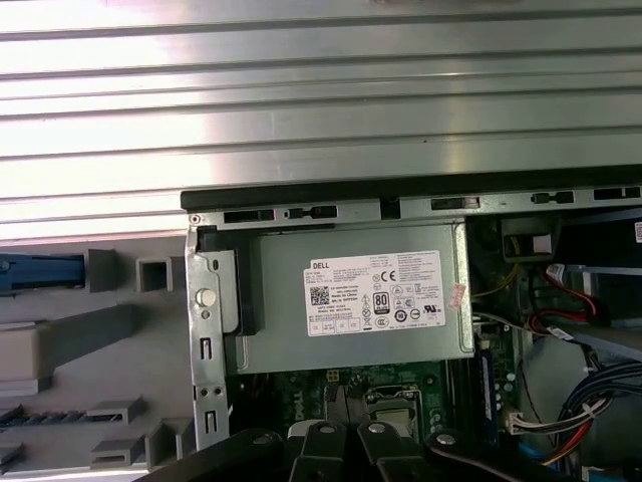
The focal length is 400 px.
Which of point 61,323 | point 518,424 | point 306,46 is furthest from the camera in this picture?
point 306,46

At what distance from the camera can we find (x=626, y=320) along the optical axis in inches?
11.46

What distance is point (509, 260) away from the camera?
228 millimetres

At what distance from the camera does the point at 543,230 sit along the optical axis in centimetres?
22.7

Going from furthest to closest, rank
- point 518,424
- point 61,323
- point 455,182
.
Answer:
1. point 518,424
2. point 61,323
3. point 455,182

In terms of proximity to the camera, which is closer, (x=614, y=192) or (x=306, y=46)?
(x=614, y=192)

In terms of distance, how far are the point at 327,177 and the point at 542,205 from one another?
207 mm

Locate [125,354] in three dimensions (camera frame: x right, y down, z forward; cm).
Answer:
(-18.2, 10.2, 36.6)

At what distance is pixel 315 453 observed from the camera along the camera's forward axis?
0.322 feet

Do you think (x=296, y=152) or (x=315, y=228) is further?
(x=296, y=152)

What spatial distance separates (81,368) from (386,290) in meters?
0.307

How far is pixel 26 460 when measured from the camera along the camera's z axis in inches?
14.13

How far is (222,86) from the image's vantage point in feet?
1.254

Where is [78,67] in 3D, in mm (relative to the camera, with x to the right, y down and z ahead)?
(-235, -172, 379)

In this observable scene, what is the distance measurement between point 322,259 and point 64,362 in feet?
0.622

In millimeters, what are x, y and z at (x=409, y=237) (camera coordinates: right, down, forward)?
(50, -4, 223)

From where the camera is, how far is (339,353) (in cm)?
22.1

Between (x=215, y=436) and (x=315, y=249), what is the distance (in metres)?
0.111

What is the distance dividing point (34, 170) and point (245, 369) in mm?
314

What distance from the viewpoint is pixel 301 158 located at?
1.254 feet

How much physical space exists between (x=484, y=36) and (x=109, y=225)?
16.10 inches

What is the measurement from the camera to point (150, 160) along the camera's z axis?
37.9 centimetres

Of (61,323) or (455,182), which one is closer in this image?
(455,182)
